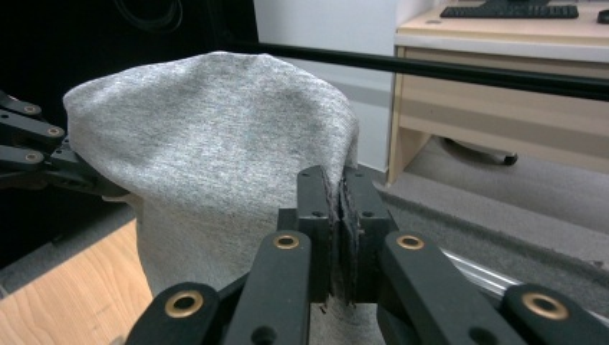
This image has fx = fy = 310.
How far are the point at (527,194) and the point at (454,28) from each other?
1) 16.7 inches
2) 46.0 inches
3) 32.8 inches
4) 23.4 inches
Answer: 3
Compute the depth difference, the point at (504,245) minus the point at (112,321).
1) 9.0 inches
2) 16.3 inches
3) 29.7 inches
Answer: 3
Say how far the beanie located at (216,158) is from the point at (112,321).
1) 5.3 inches
2) 28.7 inches
3) 16.3 inches
4) 9.3 inches
Answer: 3
how far is it the point at (588,166) to the point at (158,128)
1) 73.0 inches
2) 36.7 inches
3) 51.7 inches
Answer: 3
